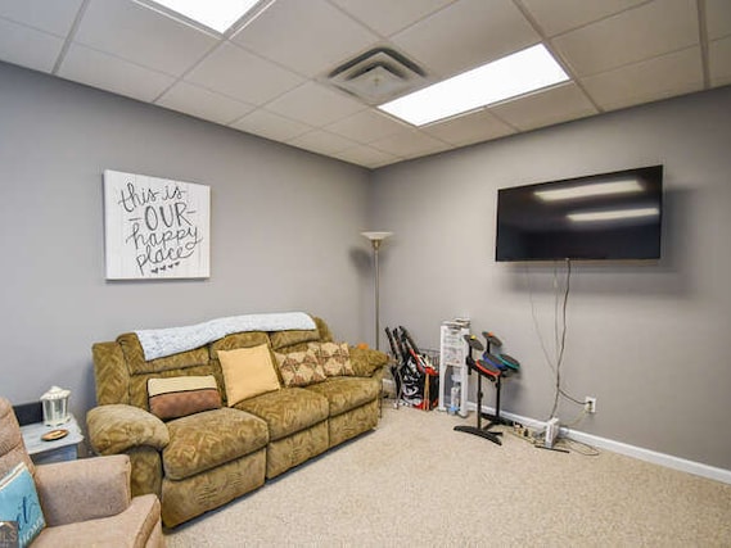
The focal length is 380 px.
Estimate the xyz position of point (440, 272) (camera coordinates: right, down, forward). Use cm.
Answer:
(80, -1, 417)

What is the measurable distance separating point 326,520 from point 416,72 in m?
2.75

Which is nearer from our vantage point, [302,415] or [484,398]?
[302,415]

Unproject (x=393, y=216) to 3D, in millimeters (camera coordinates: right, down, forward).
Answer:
(331, -694, 4568)

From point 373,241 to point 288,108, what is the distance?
2.01 metres

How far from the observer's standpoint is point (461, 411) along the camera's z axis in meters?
3.76

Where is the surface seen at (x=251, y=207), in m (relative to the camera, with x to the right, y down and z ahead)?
(-1.08, -0.63, 3.53)

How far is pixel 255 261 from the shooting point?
357 centimetres

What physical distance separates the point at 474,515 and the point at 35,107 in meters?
3.70

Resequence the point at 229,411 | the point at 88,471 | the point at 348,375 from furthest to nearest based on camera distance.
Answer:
the point at 348,375 → the point at 229,411 → the point at 88,471

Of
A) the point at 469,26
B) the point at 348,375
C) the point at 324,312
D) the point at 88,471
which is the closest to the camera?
the point at 88,471

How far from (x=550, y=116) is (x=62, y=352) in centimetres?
403

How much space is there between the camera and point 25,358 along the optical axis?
7.58 feet

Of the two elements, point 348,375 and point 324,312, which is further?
point 324,312

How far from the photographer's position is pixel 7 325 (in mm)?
2247

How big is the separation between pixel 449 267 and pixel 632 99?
2.03 m

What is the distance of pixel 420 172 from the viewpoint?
430 centimetres

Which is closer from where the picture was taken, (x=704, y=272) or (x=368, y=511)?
(x=368, y=511)

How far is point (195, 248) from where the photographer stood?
3.07m

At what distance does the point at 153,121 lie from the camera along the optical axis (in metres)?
2.87

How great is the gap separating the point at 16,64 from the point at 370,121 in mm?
2397

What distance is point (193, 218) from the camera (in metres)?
3.05

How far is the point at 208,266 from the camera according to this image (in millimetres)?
3171
